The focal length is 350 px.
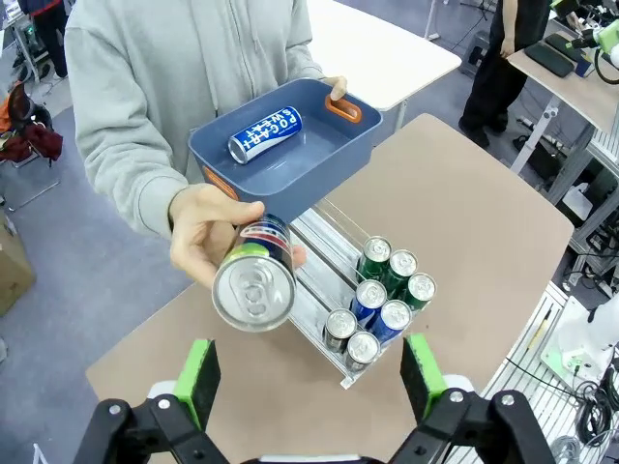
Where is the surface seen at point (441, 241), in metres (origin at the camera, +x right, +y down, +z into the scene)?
(0.309, 0.015, 0.789)

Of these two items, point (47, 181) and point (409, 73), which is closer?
point (409, 73)

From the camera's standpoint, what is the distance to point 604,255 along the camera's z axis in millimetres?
1544

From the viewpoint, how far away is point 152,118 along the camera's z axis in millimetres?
522

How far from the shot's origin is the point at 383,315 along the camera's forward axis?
0.55 metres

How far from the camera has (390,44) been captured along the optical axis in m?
1.27

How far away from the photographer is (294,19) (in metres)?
0.65

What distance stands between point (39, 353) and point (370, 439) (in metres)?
1.80

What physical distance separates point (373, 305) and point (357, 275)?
15.3cm

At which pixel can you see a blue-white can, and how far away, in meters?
[266, 133], 0.567 meters

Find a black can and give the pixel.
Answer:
(253, 280)

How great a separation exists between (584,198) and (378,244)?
6.401ft

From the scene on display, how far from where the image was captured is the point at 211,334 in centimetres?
66.6

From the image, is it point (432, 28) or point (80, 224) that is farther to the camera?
point (432, 28)

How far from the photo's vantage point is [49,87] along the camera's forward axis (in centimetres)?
265.1

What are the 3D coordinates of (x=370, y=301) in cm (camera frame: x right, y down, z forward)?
(9.8, 11.0, 56.3)

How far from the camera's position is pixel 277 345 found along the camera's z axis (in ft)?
2.17

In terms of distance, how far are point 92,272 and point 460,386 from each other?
6.582 ft

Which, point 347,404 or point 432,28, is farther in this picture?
point 432,28
